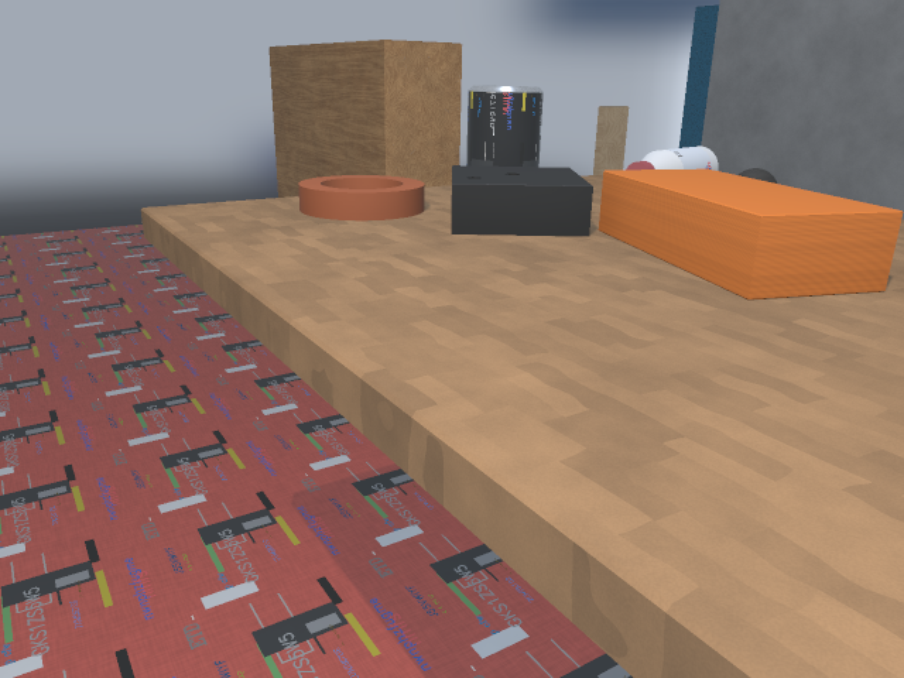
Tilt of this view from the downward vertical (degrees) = 70
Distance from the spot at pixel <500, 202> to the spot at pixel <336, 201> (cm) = 15
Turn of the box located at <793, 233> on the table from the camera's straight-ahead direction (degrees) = 14
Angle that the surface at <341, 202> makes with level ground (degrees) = 90
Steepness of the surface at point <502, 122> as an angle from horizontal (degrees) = 90
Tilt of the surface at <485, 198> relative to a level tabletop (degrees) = 90
